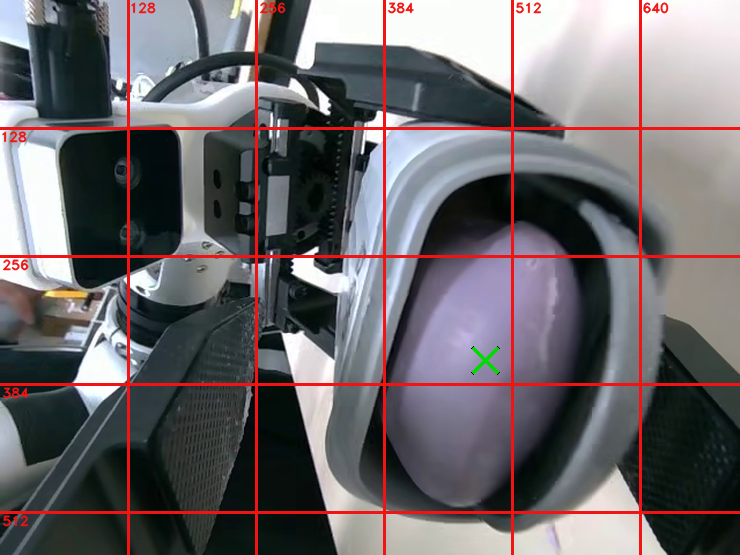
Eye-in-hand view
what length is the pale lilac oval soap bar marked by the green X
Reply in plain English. In real life, the pale lilac oval soap bar marked by the green X is about 4.1 centimetres long.
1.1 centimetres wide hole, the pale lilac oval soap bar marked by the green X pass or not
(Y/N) N
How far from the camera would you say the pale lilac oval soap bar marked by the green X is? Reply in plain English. The camera depth at the pale lilac oval soap bar marked by the green X is 5.6 centimetres.
